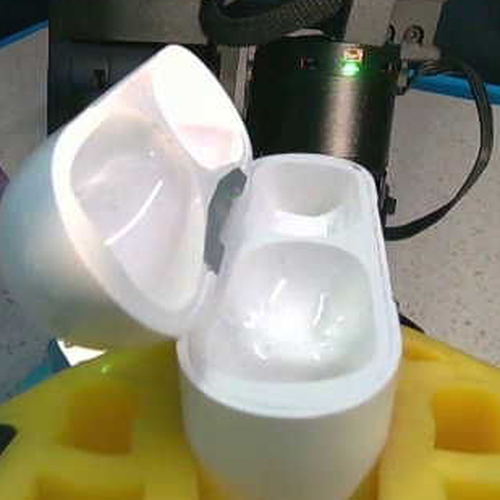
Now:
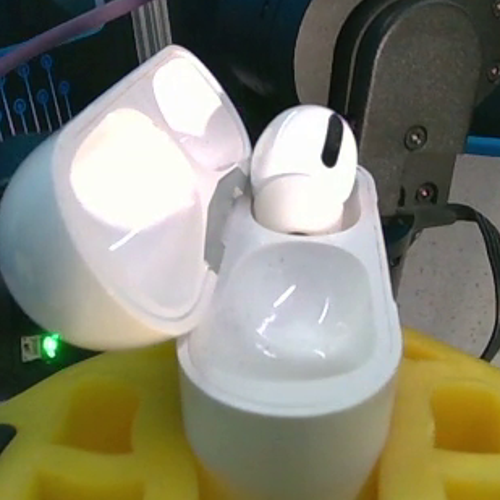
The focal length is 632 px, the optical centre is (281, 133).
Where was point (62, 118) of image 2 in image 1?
out of view
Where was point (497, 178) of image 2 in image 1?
[429, 114]
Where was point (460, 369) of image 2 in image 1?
on the gripper
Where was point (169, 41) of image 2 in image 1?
out of view
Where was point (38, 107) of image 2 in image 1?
out of view
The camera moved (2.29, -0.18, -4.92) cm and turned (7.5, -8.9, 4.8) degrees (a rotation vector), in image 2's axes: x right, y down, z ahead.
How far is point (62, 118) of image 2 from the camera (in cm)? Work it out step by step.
Same point in image 1: out of view, so can't triangulate
Depth by eye ~ 80.7 cm
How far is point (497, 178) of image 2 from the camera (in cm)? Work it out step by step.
Same point in image 1: (429, 114)
Lens distortion: small
With the camera's turn undone = (429, 114) rotated by (-7.5, 8.9, -4.8) degrees = (539, 181)
Shift in x = 539 - 497 = 42 px
Pixels from centre = 539 - 281 = 258 px
Depth = (focal length * move right - pixels from centre * move ahead) / shift = (632 * 2.29 - 258 * (-4.92)) / 42 = (1447.28 - (-1269.36)) / 42 = 2716.64 / 42 = 64.7 cm
